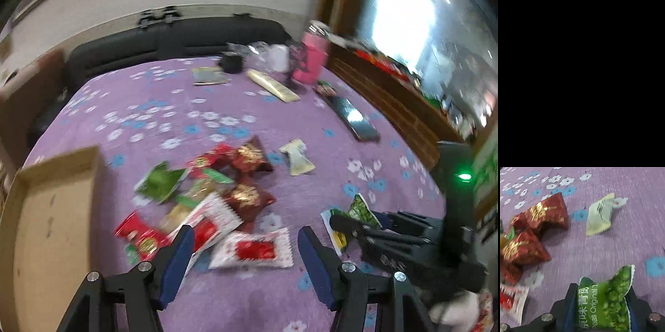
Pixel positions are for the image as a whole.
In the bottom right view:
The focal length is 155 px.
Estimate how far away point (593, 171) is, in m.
0.258
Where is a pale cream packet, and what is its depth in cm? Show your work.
Position in the image: (599, 216)
Endpoints: (588, 213), (611, 215)
Span in pixels = √((611 − 588)² + (215 − 213)²) = 23 px
True span ≈ 2.6 cm
Depth = focal length × true span ÷ span in pixels = 155 × 2.6 ÷ 23 = 17.5 cm
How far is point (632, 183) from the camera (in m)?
0.208
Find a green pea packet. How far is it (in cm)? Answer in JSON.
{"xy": [606, 303], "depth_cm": 9.4}
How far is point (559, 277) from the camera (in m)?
0.152
